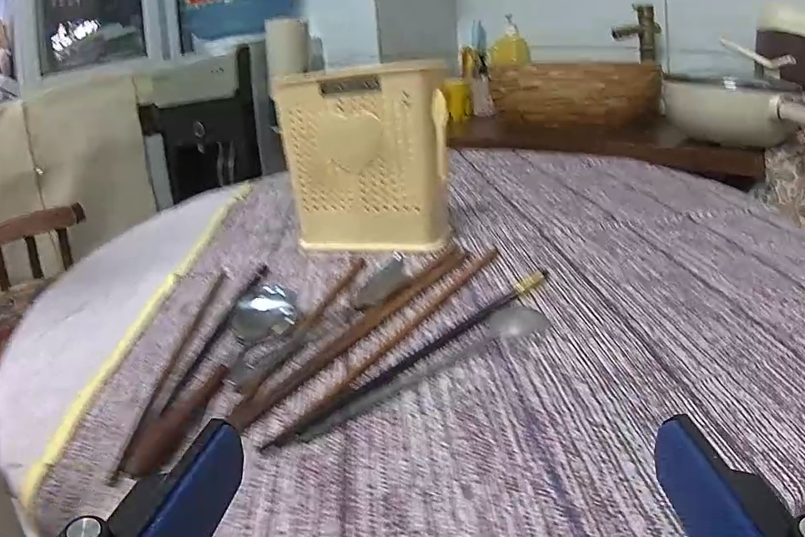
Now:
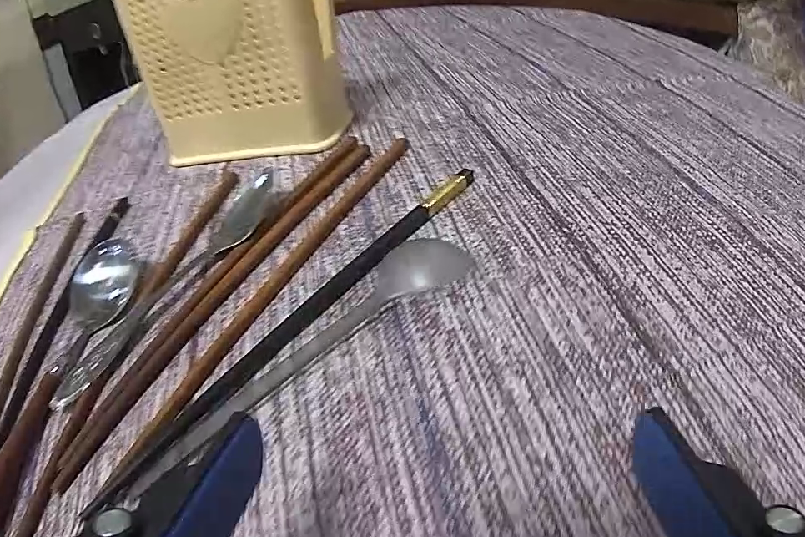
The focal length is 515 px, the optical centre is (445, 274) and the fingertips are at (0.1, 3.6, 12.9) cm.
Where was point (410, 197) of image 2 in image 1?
[503, 285]
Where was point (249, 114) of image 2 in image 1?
[376, 216]
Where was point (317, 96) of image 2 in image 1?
[431, 210]
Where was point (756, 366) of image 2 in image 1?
[741, 383]
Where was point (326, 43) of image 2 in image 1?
[441, 170]
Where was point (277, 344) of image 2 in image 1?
[413, 359]
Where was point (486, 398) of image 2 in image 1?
[561, 392]
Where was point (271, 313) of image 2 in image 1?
[406, 344]
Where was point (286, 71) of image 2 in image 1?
[411, 186]
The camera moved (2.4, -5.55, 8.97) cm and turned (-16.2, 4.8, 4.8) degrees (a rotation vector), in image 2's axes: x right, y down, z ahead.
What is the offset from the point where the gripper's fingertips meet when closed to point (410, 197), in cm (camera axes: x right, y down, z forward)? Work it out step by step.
Match in image 1: (503, 285)
Lens distortion: small
Without the rotation = (503, 285) rotated by (16.2, -4.8, -4.8) degrees = (455, 133)
Parallax in y = 133 − 197 = -64 px
Pixels from centre = 133 − 274 = -141 px
Depth = (focal length × move down − pixels from centre × move ahead) / parallax = (515 × (-5.55) − (-141) × 8.97) / (-64) = (-2858.25 − (-1264.77)) / (-64) = -1593.48 / (-64) = 24.9 cm
Right of the camera = (x − centre x) × depth / focal length = (410 − 445) × 24.9 / 515 = -1.7 cm
Down from the camera = (y − centre y) × depth / focal length = (197 − 274) × 24.9 / 515 = -3.7 cm
Offset = (right, down, depth) − fingertips = (-1.7, -3.7, 24.9) − (0.1, 3.6, 12.9) = (-1.8, -7.3, 12.0) cm
Would the fingertips close on that exact spot? no
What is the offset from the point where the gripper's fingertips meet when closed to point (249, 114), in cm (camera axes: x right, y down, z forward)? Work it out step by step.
Match in image 1: (376, 216)
Lens distortion: too large to triangulate
Depth by eye ≈ 29.8 cm
Right of the camera ≈ -12.5 cm
Down from the camera ≈ -10.1 cm
Offset = (right, down, depth) − fingertips = (-12.5, -10.1, 29.8) − (0.1, 3.6, 12.9) = (-12.6, -13.7, 16.9) cm
Would the fingertips close on that exact spot? no
